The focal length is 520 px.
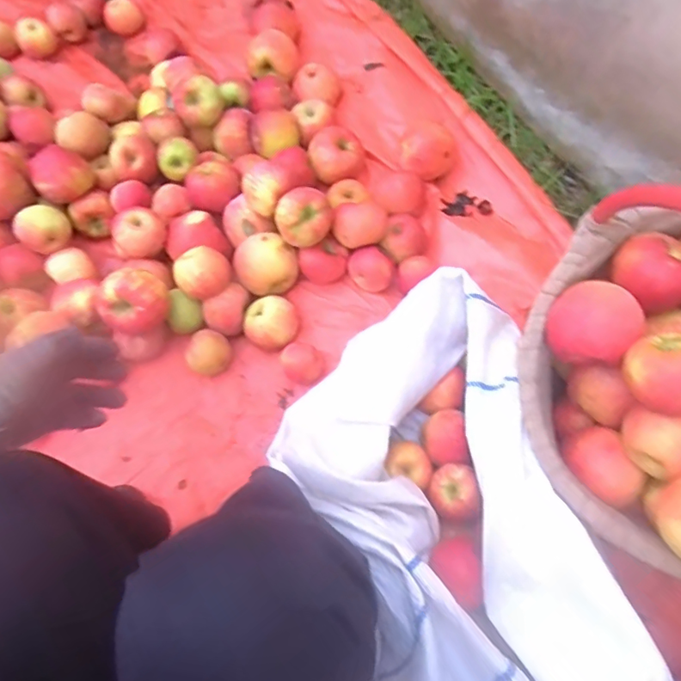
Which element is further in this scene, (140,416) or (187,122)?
(187,122)

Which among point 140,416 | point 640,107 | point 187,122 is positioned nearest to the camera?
point 640,107

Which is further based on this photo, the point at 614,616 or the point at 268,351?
the point at 268,351

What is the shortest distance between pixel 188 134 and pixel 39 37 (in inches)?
13.49

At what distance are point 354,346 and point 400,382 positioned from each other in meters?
0.087

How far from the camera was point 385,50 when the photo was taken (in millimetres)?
857

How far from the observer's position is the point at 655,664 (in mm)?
410

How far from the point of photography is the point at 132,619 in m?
0.242

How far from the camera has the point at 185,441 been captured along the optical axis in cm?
71.9

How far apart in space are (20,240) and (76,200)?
9.9 cm

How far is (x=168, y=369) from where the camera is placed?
751 millimetres

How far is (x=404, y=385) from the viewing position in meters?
0.579

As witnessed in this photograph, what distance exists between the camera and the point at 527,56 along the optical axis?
72.0 centimetres

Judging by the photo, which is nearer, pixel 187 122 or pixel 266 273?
pixel 266 273

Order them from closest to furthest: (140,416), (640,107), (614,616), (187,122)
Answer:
1. (614,616)
2. (640,107)
3. (140,416)
4. (187,122)

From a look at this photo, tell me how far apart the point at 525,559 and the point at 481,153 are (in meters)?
0.573

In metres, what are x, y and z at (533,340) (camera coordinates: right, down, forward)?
(0.193, 0.000, 0.520)

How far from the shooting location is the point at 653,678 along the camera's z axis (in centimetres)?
40.4

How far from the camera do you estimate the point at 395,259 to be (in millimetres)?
742

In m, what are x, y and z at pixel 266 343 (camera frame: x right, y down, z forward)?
(-0.105, 0.004, 0.741)

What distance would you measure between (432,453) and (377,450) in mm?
99

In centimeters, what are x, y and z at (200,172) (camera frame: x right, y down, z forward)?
(-20.6, -24.8, 76.6)

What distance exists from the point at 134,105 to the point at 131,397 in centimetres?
48.9
